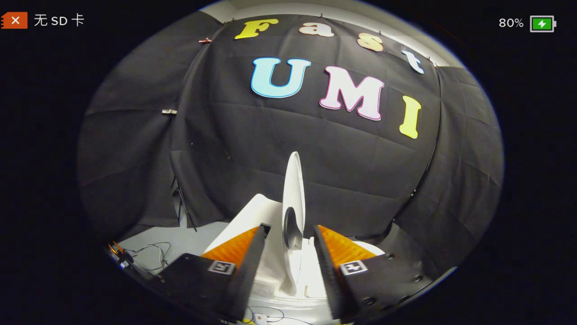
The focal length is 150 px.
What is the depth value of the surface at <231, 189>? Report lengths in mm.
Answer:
957 mm
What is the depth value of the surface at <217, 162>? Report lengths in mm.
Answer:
897 mm
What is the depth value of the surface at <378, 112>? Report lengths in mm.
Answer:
698 mm
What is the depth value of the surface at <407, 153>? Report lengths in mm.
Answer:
732 mm
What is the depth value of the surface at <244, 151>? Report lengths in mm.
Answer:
857 mm
